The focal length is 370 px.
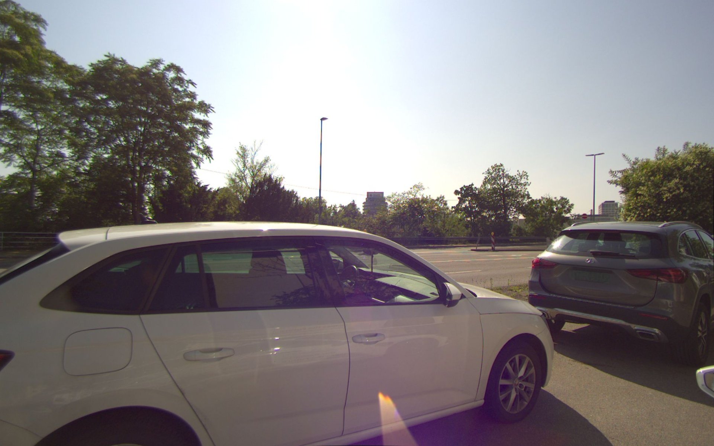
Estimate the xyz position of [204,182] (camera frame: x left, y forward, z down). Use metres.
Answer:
(12.72, 29.96, -3.42)

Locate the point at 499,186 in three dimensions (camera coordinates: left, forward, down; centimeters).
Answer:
(-1916, 5013, -510)

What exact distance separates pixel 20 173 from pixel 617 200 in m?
36.1

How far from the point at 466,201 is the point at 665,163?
34873mm

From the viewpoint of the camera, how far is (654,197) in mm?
11458

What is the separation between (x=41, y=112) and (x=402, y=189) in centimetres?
3452

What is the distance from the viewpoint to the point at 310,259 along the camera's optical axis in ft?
7.16

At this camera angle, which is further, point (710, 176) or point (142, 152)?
point (142, 152)

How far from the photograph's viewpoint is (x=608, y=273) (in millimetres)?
4297

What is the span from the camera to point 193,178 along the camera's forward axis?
25.9m

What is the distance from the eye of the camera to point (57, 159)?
27276 mm

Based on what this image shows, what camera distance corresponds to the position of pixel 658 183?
10.8m

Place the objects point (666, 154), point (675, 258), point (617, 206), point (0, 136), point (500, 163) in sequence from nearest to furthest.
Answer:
point (675, 258)
point (666, 154)
point (617, 206)
point (0, 136)
point (500, 163)

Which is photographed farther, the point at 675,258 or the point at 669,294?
the point at 675,258

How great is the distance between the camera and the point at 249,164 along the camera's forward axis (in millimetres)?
30814

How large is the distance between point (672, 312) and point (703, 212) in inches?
346

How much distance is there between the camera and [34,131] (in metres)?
26.4

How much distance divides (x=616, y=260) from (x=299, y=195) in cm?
3270

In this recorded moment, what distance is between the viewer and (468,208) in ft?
147

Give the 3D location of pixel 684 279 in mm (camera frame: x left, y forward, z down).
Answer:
(-3574, 4023, 571)

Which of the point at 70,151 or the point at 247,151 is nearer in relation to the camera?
the point at 70,151

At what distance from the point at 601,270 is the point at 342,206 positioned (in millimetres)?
29689

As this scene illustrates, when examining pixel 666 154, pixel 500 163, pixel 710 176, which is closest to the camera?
pixel 710 176
